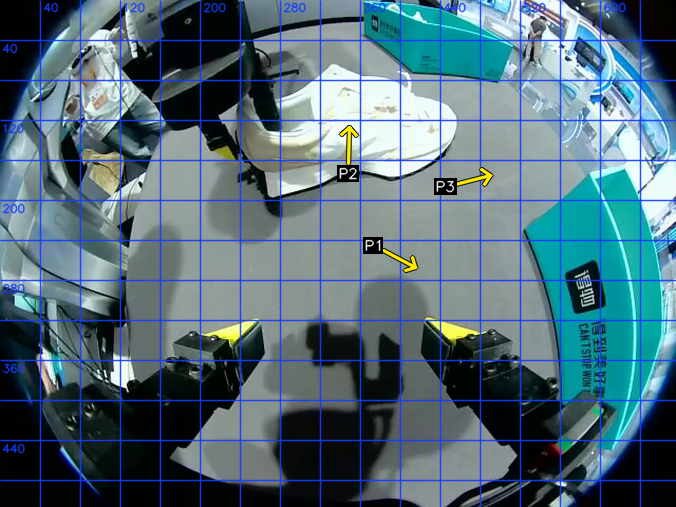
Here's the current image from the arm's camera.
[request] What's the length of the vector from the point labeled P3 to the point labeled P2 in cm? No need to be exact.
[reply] 23
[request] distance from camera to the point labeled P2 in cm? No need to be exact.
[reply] 21
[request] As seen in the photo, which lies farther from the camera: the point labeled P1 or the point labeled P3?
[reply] point labeled P3
